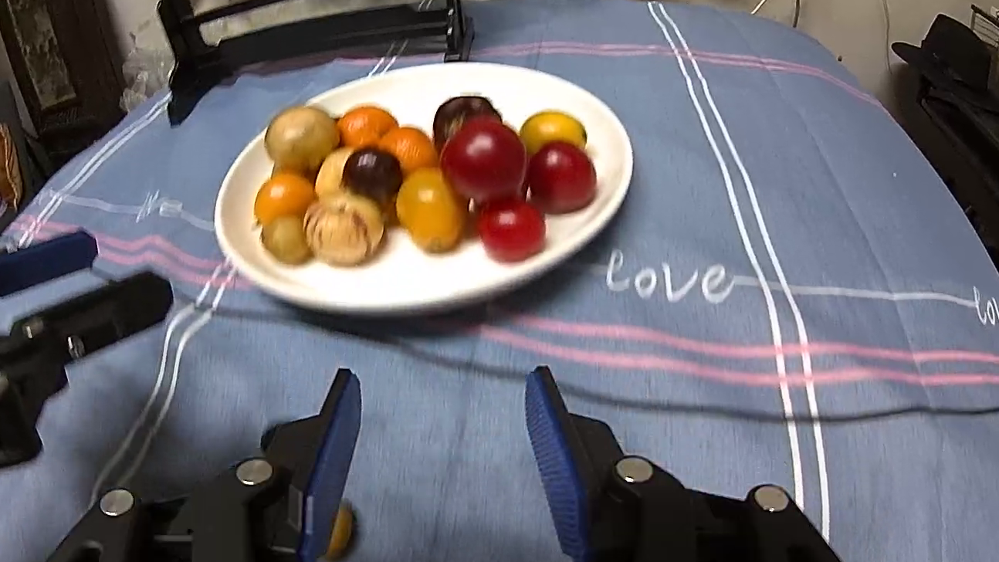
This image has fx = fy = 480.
(1) What's nearer the camera in this picture, the dark fruit at [482, 159] or the white plate?
Solution: the dark fruit
(2) Planning a pinch grasp: is the dark fruit at [482, 159] narrower than the 0.057 m finger gap? Yes or no?
Solution: yes
(3) From the dark fruit at [482, 159], how far is the white plate at [521, 89]?
Solution: roughly 0.157 m
